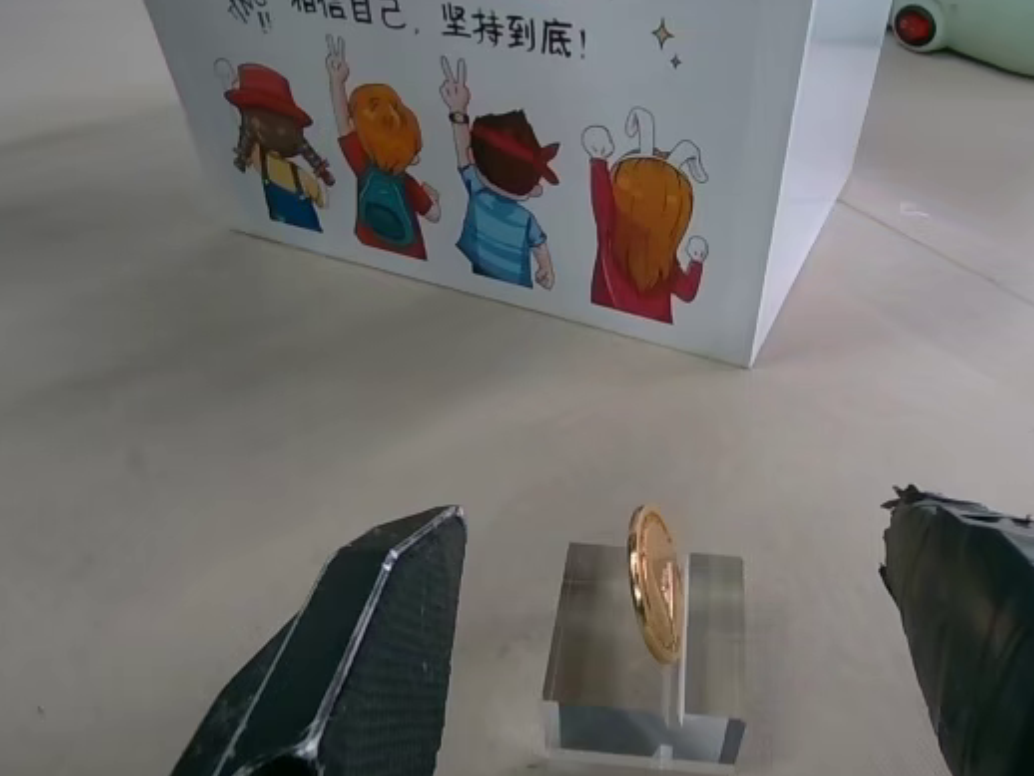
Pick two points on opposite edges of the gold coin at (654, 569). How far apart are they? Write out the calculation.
Actual span ≈ 2.3 cm
Edge pixels: (648, 506), (665, 663)
Span in pixels = sqrt((665 - 648)^2 + (663 - 506)^2) = 158 px
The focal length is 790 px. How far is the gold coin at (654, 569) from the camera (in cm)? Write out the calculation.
Depth = focal length * actual span / span in pixels = 790 * 2.3 / 158 = 11.5 cm
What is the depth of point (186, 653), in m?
0.136
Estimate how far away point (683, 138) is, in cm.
16.1
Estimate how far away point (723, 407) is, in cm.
18.6
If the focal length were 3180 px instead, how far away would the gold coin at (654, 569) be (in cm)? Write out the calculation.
Depth = focal length * actual span / span in pixels = 3180 * 2.3 / 158 = 46.3 cm
